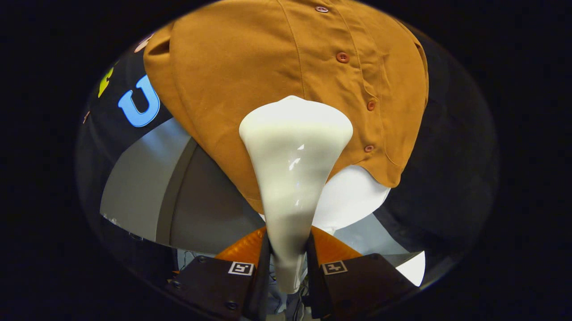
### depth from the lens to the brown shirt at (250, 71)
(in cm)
11.4 cm

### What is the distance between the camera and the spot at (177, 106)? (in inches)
4.6 in

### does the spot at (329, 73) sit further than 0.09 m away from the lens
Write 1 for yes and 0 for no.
1

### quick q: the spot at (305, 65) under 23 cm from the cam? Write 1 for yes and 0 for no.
1

